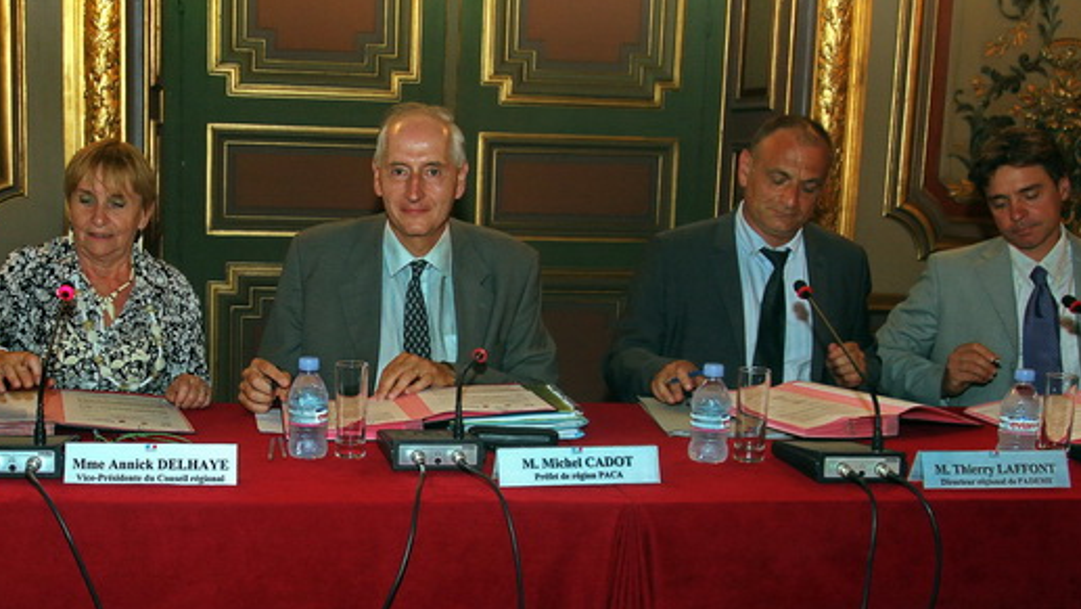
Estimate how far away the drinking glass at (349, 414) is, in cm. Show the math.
Opposite edges: (351, 360), (350, 458)
True size: about 15.3 cm
Size in pixels = sqrt((351 - 350)^2 + (458 - 360)^2) = 98 px
Focal length: about 1250 px
Depth = focal length * true size / size in pixels = 1250 * 15.3 / 98 = 195.2 cm
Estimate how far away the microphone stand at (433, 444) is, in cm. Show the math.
Opposite edges: (475, 349), (475, 472)
True size: about 18.0 cm
Size in pixels = 472 - 349 = 123 px
Depth = focal length * true size / size in pixels = 1250 * 18.0 / 123 = 182.9 cm
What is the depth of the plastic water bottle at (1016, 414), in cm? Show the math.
Opposite edges: (1022, 368), (1017, 450)
True size: about 13.6 cm
Size in pixels = sqrt((1022 - 1017)^2 + (450 - 368)^2) = 82 px
Depth = focal length * true size / size in pixels = 1250 * 13.6 / 82 = 207.3 cm
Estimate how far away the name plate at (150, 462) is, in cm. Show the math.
Opposite edges: (63, 464), (238, 464)
True size: about 23.7 cm
Size in pixels = 238 - 63 = 175 px
Depth = focal length * true size / size in pixels = 1250 * 23.7 / 175 = 169.3 cm
